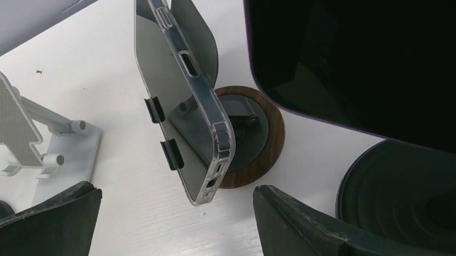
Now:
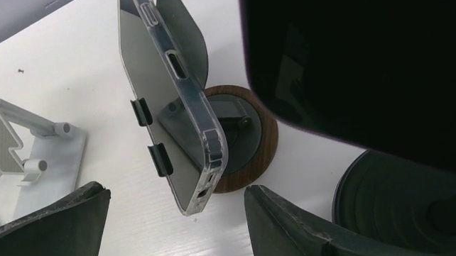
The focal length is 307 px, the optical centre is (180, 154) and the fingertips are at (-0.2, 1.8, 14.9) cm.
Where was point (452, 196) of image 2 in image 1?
[451, 192]
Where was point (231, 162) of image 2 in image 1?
[239, 158]
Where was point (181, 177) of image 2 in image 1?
[191, 170]
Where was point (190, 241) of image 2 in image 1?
[199, 234]
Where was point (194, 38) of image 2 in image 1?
[206, 40]
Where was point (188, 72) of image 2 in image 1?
[200, 71]
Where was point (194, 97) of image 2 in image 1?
[205, 93]
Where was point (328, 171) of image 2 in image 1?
[332, 169]
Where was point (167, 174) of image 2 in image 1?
[179, 168]
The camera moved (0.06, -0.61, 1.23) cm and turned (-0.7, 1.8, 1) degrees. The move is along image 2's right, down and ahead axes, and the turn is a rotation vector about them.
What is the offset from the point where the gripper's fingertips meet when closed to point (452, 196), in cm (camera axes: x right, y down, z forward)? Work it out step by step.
Same point in image 1: (451, 192)
Lens distortion: small
Without the rotation = (451, 192) rotated by (0.7, -1.8, -1) degrees = (435, 183)
Disparity in x = 435 - 452 = -17 px
Pixels from centre = 435 - 180 = 255 px
Depth = (focal length × move right - pixels from centre × move ahead) / disparity = (307 × 0.06 - 255 × 1.23) / (-17) = (18.42 - 313.65) / (-17) = -295.23 / (-17) = 17.4 cm
Right of the camera ≈ 15.6 cm
Down from the camera ≈ 2.4 cm
From the fingertips = (right, down, depth) - fingertips = (15.6, 2.4, 17.4) - (-0.2, 1.8, 14.9) = (15.8, 0.6, 2.5) cm
Between the fingers? no
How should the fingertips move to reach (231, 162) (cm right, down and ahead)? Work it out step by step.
Same point in image 1: (239, 158)
Lens distortion: small
Without the rotation = (239, 158) rotated by (0.7, -1.8, -1) degrees = (229, 153)
Disparity in y = 153 - 162 = -9 px, too small to triangulate
Depth by eye ≈ 23.5 cm
Right of the camera = (x - centre x) × depth / focal length = (231 - 180) × 23.5 / 307 = 3.9 cm
Down from the camera = (y - centre y) × depth / focal length = (162 - 154) × 23.5 / 307 = 0.6 cm
From the fingertips = (right, down, depth) - fingertips = (3.9, 0.6, 23.5) - (-0.2, 1.8, 14.9) = (4.1, -1.2, 8.6) cm
Between the fingers? no
